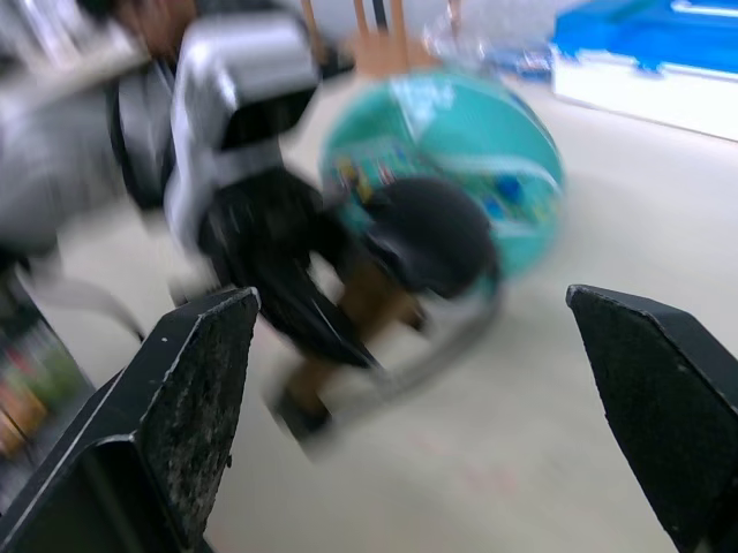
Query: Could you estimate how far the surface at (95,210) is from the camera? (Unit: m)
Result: 0.257
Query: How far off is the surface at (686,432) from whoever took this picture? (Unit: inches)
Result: 2.6
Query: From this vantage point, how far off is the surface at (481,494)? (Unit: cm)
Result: 26.4
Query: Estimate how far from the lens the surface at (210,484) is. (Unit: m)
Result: 0.073
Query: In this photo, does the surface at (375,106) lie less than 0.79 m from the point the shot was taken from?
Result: yep
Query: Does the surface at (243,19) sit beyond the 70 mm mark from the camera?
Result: yep
